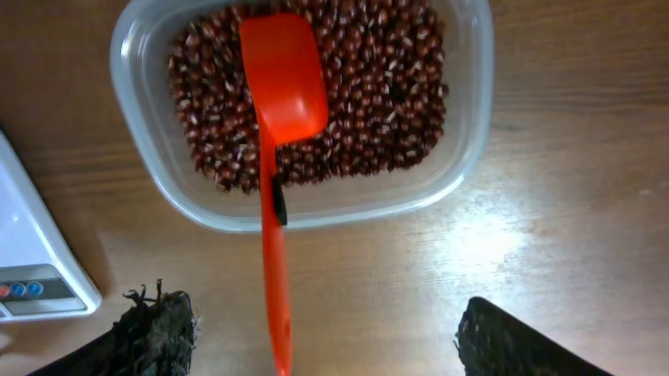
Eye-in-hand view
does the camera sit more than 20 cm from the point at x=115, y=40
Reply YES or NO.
NO
